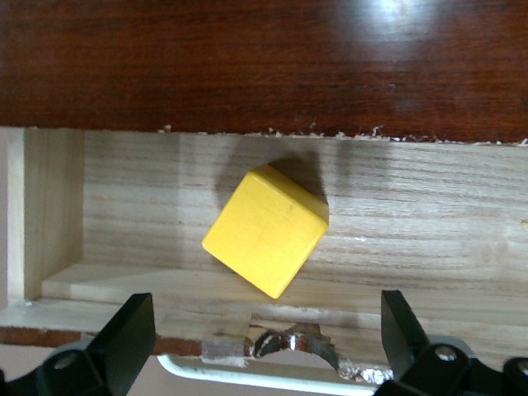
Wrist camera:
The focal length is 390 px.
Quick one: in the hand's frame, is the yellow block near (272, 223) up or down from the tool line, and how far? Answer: 22 mm up
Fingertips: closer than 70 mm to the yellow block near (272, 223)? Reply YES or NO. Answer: YES
